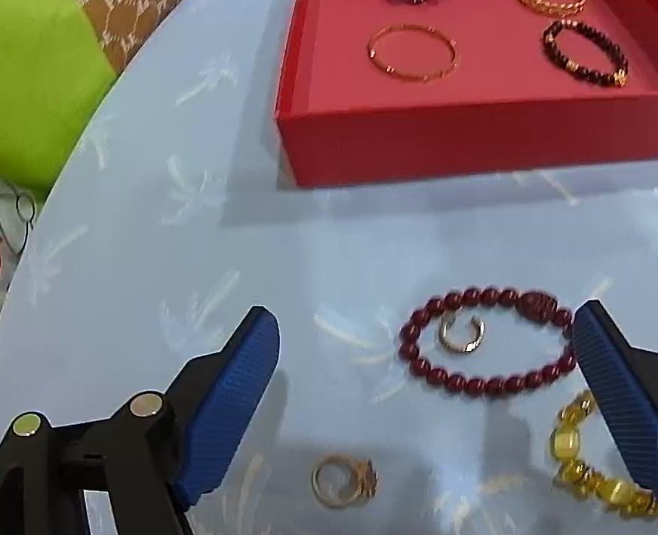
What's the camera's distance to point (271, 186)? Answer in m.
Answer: 0.230
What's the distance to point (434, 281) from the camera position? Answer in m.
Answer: 0.193
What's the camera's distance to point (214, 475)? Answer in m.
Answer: 0.083
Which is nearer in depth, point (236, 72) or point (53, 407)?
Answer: point (53, 407)
